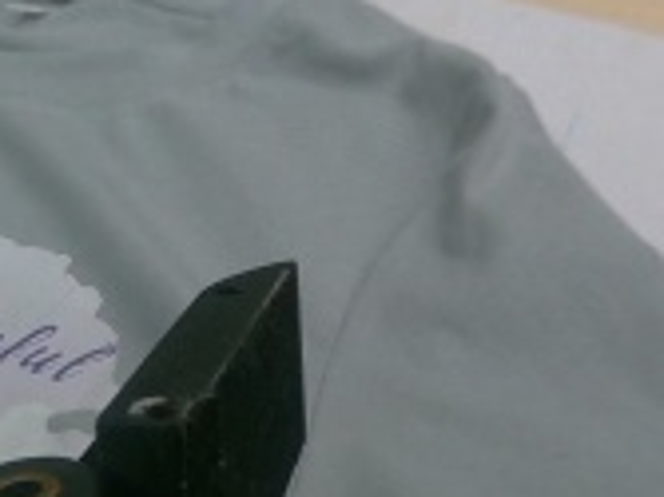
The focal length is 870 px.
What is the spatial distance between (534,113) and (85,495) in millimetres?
223

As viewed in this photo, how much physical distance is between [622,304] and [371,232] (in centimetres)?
7.1

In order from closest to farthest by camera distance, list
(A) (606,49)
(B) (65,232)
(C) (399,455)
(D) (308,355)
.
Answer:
(C) (399,455) → (D) (308,355) → (B) (65,232) → (A) (606,49)

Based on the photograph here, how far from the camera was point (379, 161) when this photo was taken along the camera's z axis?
10.17 inches

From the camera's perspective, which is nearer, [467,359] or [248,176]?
[467,359]

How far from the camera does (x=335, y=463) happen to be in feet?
0.65

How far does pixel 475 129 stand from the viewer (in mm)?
264

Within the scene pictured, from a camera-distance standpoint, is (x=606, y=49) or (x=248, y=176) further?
(x=606, y=49)

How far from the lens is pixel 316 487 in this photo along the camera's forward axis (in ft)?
0.63

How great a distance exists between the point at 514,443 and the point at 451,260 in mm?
57

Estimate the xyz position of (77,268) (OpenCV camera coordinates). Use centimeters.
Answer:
(-6.6, 0.6, 24.1)

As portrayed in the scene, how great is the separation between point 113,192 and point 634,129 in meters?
0.16

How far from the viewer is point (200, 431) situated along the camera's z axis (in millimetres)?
74

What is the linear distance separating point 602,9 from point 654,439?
189mm

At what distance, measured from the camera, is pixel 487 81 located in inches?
10.86

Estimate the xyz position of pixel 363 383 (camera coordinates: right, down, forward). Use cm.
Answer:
(0.8, 3.3, 21.0)

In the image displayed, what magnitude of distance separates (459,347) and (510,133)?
0.08 meters

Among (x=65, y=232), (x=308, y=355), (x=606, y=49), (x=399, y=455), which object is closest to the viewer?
(x=399, y=455)

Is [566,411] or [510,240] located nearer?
[566,411]

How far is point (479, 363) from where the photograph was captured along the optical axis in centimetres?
21.0

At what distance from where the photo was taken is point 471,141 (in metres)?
0.26

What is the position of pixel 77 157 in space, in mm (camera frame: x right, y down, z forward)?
(-74, -27, 270)

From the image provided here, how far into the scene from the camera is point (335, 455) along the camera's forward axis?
198 millimetres
